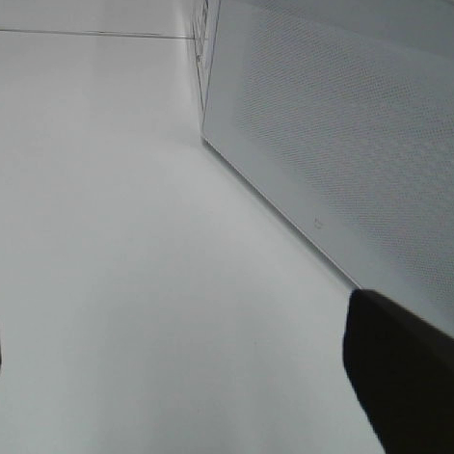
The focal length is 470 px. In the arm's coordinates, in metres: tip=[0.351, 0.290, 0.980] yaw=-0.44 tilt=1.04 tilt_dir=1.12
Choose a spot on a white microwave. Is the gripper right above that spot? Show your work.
White microwave: at (342, 96)
Spot straight below the gripper: below the image
Gap right in the image ≈ 0.132 m
Gap up in the image ≈ 0.232 m
Image right, in the arm's axes = (cos(yaw), sin(yaw)) = (cos(-0.44), sin(-0.44)) = (0.905, -0.426)
Image up, in the arm's axes = (-sin(yaw), cos(yaw)) = (0.426, 0.905)
Move = gap right × image right + gap up × image up = 0.132 × (0.905, -0.426) + 0.232 × (0.426, 0.905) = (0.218, 0.154) m
New position = tip + move = (0.351, 0.290) + (0.218, 0.154) = (0.569, 0.444) m
Length of the move = √(0.218² + 0.154²) = 0.267 m
Lined up (within 0.02 m)? 0.267 ≥ 0.02, so no
